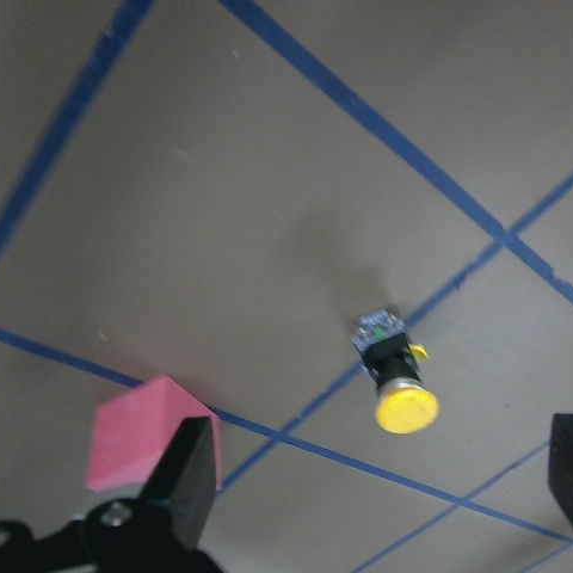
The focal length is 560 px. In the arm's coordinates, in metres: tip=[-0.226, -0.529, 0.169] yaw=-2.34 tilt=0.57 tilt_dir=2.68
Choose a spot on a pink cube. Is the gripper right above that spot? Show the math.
Pink cube: pixel (135, 424)
Going straight down, the gripper lands at: (301, 132)
Gap right in the image ≈ -0.127 m
Gap up in the image ≈ -0.174 m
Image right, in the arm's axes = (cos(yaw), sin(yaw)) = (cos(-2.34), sin(-2.34)) = (-0.696, -0.718)
Image up, in the arm's axes = (-sin(yaw), cos(yaw)) = (0.718, -0.696)
Move = gap right × image right + gap up × image up = -0.127 × (-0.696, -0.718) + (-0.174) × (0.718, -0.696) = (-0.037, 0.212) m
Target = tip + move = (-0.226, -0.529) + (-0.037, 0.212) = (-0.263, -0.317) m
Length of the move = √((-0.037)² + 0.212²) = 0.215 m
Lined up (within 0.02 m)? 0.215 ≥ 0.02, so no
